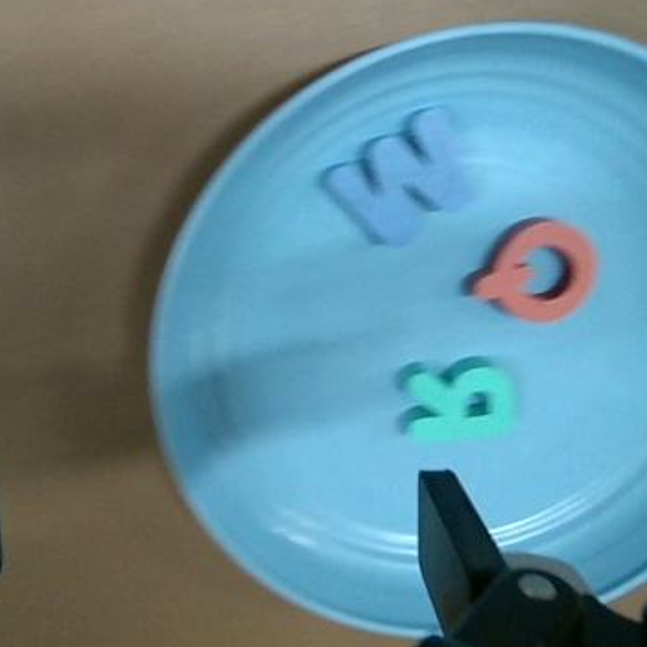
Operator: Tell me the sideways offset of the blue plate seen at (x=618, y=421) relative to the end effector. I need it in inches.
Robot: 5.3 in to the right.
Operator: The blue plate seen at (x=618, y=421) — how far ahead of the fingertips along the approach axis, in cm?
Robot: About 7.3 cm along the axis.
